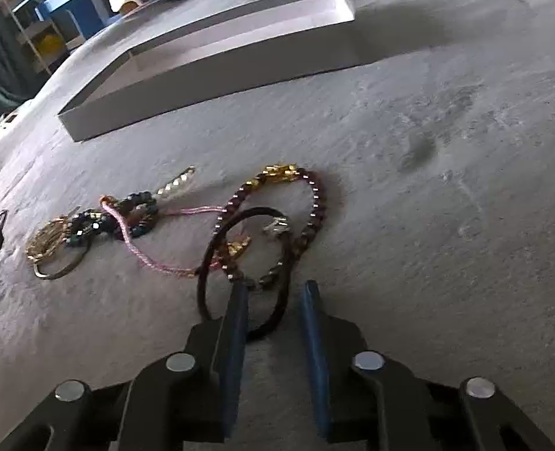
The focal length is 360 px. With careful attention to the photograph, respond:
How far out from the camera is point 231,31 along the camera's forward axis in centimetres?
40.9

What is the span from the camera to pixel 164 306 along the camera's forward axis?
14.2 centimetres

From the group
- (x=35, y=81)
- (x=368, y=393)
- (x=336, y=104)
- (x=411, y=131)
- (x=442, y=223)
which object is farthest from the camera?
(x=35, y=81)

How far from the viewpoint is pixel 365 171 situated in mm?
168

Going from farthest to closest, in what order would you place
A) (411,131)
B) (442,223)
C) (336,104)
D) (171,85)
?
(171,85), (336,104), (411,131), (442,223)

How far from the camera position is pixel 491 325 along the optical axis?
0.094 metres

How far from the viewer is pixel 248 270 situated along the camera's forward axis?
14.5 cm

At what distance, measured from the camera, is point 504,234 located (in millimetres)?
116

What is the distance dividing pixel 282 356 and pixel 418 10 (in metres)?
0.390

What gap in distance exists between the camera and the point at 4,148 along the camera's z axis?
0.427m

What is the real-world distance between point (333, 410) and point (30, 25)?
255.1 cm

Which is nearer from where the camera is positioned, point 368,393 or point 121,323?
point 368,393

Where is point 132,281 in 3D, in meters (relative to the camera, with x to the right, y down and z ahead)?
(-0.068, 0.027, 0.159)

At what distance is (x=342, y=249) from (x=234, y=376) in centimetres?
7.2

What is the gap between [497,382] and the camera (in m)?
0.081

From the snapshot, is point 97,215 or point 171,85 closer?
point 97,215

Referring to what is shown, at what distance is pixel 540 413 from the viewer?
0.226 feet

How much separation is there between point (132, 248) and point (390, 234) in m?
0.116

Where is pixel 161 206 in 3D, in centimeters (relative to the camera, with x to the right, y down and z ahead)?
(-6.6, -1.0, 19.8)

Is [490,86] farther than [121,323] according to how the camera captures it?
Yes

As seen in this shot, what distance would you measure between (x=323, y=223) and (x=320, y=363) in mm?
80

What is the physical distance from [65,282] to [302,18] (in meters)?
0.381

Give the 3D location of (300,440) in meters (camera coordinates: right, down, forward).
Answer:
(0.007, 0.061, 0.090)
